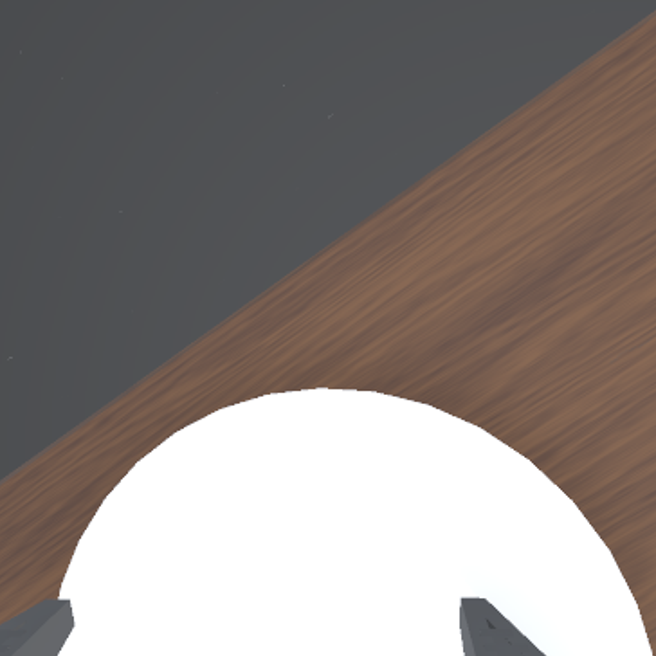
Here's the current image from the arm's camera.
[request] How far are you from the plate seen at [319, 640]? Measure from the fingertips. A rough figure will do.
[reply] Approximately 0.08m.
